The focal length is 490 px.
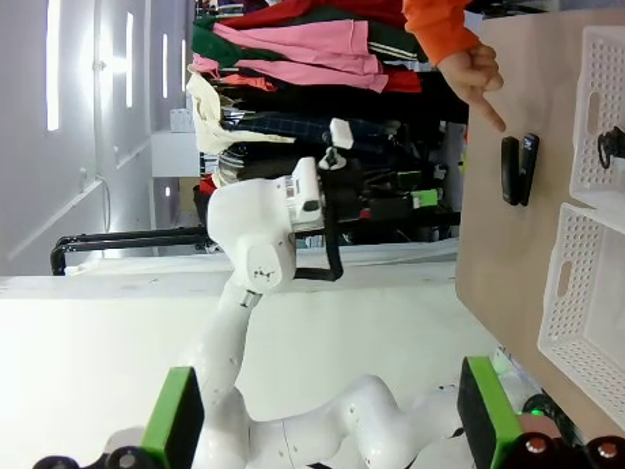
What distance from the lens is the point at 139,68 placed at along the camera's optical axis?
5751 mm

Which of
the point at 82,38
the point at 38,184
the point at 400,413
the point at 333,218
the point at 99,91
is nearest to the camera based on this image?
the point at 333,218

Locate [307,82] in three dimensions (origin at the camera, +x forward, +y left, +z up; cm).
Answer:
(177.2, 1.9, 56.3)

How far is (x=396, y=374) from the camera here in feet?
7.506

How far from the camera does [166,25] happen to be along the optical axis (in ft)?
20.782

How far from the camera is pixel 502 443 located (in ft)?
0.317

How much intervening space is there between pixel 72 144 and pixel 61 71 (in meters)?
0.584

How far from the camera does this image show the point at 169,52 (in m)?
6.447

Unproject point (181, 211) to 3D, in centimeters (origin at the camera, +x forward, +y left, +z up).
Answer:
(642.2, 174.4, 30.5)

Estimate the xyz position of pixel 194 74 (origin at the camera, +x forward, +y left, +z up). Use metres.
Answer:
(1.929, 0.486, 0.659)

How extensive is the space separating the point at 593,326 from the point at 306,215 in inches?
17.33

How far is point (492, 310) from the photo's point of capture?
906 millimetres

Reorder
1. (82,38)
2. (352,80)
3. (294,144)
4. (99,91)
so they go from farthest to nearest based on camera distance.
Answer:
(99,91), (82,38), (294,144), (352,80)

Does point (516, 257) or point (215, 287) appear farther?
point (215, 287)

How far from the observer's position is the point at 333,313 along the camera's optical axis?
2.155 metres

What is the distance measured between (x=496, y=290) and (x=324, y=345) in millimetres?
1391

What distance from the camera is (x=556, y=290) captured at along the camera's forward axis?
1.989ft

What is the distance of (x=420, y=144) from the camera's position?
3.378 meters

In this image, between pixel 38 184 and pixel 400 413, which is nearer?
pixel 400 413

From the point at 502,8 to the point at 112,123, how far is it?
386.7cm

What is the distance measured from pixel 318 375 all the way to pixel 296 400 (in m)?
0.167

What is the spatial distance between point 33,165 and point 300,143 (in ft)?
5.909

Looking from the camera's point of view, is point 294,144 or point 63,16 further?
point 63,16
